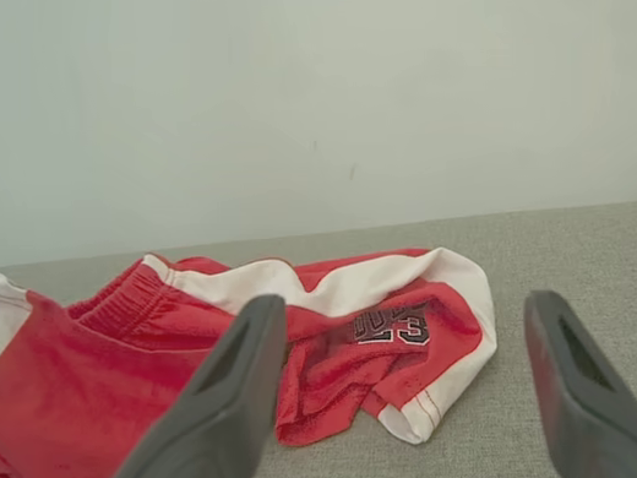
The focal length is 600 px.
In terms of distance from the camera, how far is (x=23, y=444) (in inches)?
9.87

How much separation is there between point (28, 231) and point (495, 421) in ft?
2.194

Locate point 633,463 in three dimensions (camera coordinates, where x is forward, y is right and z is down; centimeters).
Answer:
(6.7, 3.9, 2.8)

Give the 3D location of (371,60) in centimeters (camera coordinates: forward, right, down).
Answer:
(60.1, 5.4, -17.3)

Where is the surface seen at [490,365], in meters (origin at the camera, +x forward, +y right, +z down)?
(0.290, 0.086, 0.063)

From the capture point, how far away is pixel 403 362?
294mm

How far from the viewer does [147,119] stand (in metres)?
0.682

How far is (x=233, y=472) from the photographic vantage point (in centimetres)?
8.6

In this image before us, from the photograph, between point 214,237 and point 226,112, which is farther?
point 214,237

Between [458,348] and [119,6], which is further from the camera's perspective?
[119,6]

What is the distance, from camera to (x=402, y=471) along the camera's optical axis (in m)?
0.246

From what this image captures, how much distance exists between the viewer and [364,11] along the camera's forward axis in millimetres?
586

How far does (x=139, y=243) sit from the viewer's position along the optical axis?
0.743m

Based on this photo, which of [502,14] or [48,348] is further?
[502,14]

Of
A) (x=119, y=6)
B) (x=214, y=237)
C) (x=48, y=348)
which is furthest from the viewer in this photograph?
(x=214, y=237)

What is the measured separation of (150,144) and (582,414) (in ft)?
2.174

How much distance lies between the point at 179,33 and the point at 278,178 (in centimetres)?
16.6

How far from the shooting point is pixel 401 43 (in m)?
0.587

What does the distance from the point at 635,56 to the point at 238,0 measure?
14.88 inches

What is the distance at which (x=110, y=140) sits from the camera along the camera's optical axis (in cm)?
70.1

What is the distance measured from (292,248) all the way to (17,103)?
1.295 ft

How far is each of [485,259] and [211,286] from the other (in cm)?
18.6

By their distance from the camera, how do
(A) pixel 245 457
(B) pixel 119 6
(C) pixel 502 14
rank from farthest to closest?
1. (B) pixel 119 6
2. (C) pixel 502 14
3. (A) pixel 245 457
